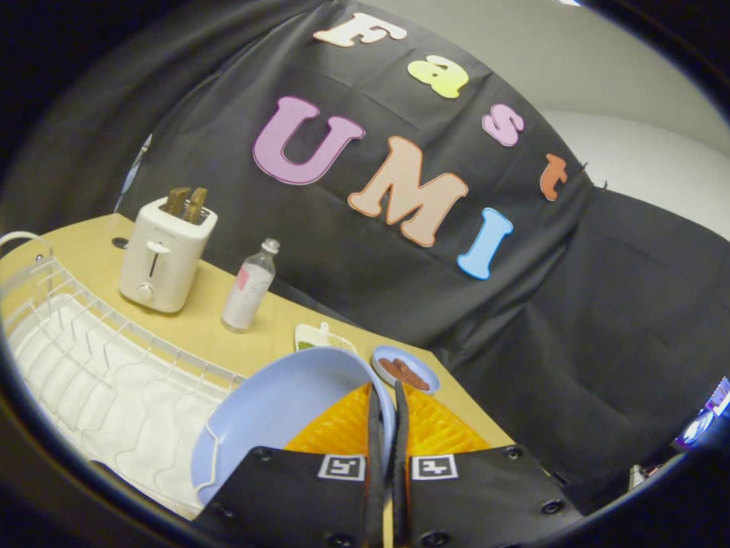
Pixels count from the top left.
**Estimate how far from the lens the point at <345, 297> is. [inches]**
34.8 inches

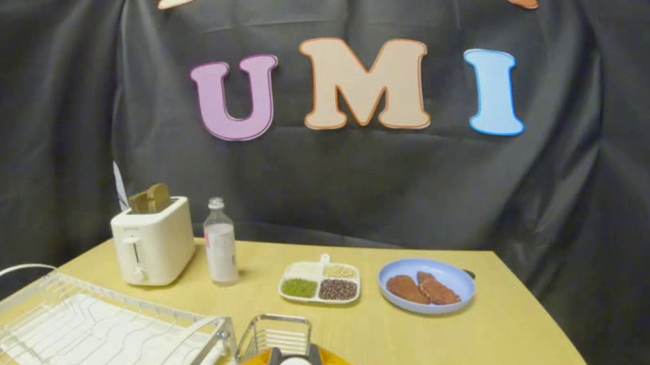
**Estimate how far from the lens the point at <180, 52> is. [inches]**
37.2 inches

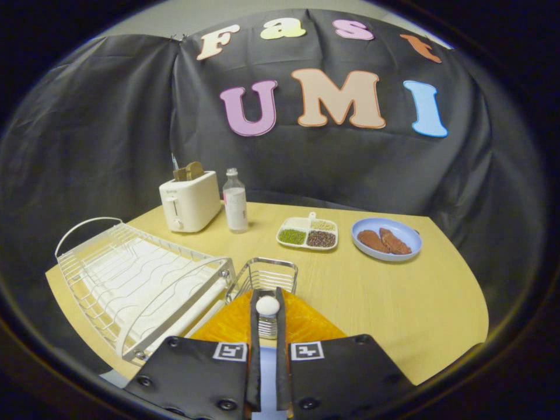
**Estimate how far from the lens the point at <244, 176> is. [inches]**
35.6 inches

